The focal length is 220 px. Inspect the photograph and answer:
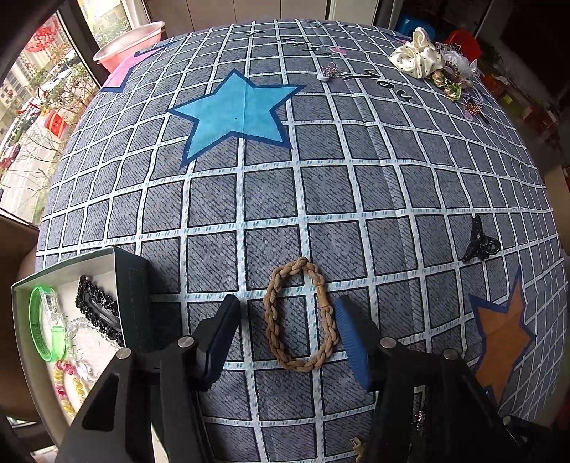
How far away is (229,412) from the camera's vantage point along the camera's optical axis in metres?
0.106

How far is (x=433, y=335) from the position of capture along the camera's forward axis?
119 mm

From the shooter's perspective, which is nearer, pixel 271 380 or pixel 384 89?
pixel 271 380

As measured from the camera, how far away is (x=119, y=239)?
0.134 m

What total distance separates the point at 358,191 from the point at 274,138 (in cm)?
7.6

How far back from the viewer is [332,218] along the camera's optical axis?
0.140 metres

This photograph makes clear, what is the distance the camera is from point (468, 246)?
134 millimetres

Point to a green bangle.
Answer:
[44, 329]

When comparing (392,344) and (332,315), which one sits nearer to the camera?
(392,344)

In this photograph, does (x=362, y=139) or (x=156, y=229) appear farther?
(x=362, y=139)

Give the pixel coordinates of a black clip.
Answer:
(96, 307)

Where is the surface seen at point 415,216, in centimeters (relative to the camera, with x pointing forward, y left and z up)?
(14.0, -9.4, 2.0)

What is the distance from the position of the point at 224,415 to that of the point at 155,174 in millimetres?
184

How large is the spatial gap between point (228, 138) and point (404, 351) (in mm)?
179

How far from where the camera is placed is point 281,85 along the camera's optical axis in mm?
176

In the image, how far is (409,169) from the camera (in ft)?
0.494

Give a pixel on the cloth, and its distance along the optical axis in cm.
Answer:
(356, 199), 14.3 cm

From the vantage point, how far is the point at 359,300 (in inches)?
4.98

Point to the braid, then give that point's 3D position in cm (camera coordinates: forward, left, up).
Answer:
[300,315], at (12.4, -0.8, -4.2)

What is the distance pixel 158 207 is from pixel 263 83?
0.157 m

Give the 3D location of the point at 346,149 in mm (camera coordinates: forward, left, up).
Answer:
(154, -45, 73)
